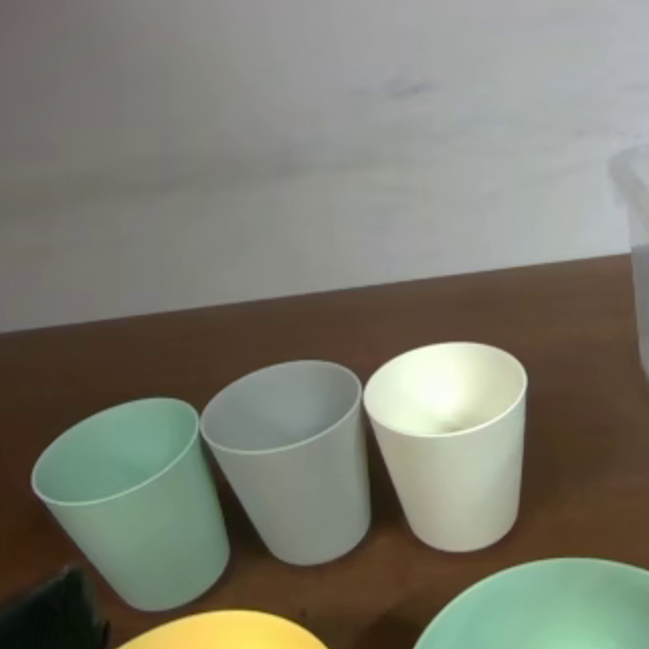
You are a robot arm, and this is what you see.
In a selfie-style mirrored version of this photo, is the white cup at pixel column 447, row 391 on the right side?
no
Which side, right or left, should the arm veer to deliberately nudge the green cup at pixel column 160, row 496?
left
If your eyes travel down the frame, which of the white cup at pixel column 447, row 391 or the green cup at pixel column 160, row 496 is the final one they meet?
the green cup
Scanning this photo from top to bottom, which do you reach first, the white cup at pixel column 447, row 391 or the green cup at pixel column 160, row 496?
the white cup
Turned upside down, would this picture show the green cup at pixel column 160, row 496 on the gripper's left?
no
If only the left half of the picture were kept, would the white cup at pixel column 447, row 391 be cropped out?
yes
